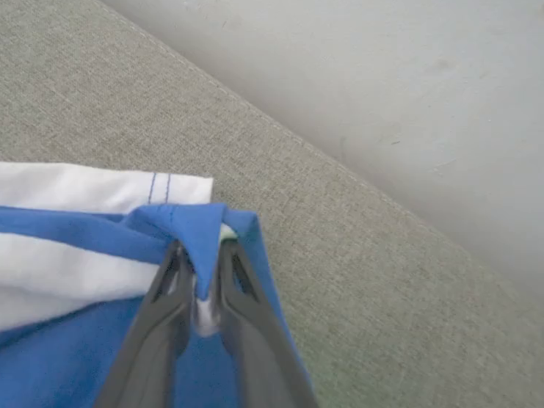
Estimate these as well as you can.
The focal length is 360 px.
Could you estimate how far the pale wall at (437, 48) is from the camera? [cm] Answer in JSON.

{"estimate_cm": 18.1}

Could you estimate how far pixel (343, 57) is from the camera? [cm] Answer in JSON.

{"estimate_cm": 20.8}

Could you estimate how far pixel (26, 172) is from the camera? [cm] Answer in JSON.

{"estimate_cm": 12.6}

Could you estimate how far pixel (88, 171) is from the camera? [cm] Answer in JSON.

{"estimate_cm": 13.4}

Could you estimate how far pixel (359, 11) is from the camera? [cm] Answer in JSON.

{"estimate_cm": 18.3}

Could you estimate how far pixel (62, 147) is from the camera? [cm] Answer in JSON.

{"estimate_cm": 13.5}

